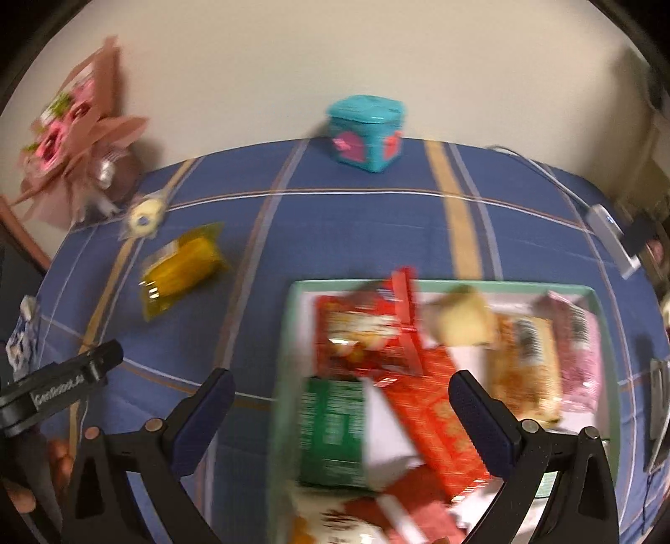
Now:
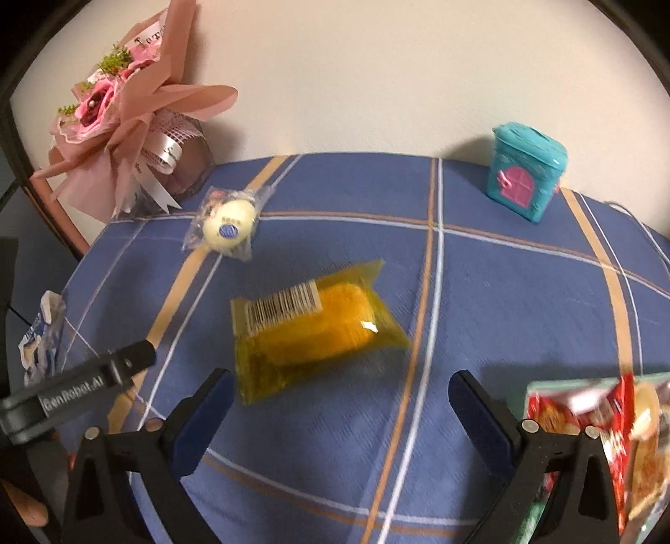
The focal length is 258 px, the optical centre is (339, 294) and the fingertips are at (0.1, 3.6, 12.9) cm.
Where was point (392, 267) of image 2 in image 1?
[236, 226]
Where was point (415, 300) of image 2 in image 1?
[246, 244]
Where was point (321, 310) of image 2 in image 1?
[177, 254]
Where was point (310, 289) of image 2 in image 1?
[173, 244]
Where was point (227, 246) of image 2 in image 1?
[146, 232]
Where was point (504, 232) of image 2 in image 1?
[334, 185]
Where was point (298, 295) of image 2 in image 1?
[167, 249]
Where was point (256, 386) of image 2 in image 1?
[152, 310]
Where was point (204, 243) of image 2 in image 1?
[132, 233]
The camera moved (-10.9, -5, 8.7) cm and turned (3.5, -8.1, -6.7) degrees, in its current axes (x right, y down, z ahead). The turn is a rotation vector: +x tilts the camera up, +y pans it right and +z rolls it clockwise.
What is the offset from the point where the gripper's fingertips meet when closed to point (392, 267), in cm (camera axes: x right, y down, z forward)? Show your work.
Match in image 1: (236, 226)
Lens distortion: too large to triangulate
Estimated depth ≈ 20.0 cm
Right of the camera = (x − centre x) × depth ÷ focal length = (392 − 339) × 20.0 ÷ 258 = 4.1 cm
Down from the camera = (y − centre y) × depth ÷ focal length = (267 − 294) × 20.0 ÷ 258 = -2.1 cm
Offset = (right, down, depth) − fingertips = (4.1, -2.1, 20.0) − (0.1, 3.6, 12.9) = (4.0, -5.7, 7.1) cm
Between the fingers? no
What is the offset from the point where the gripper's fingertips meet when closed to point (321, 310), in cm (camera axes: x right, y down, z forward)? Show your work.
Match in image 1: (177, 254)
Lens distortion: too large to triangulate
Estimated depth ≈ 14.2 cm
Right of the camera = (x − centre x) × depth ÷ focal length = (321 − 339) × 14.2 ÷ 258 = -1.0 cm
Down from the camera = (y − centre y) × depth ÷ focal length = (310 − 294) × 14.2 ÷ 258 = 0.9 cm
Offset = (right, down, depth) − fingertips = (-1.0, 0.9, 14.2) − (0.1, 3.6, 12.9) = (-1.1, -2.7, 1.3) cm
Between the fingers? no
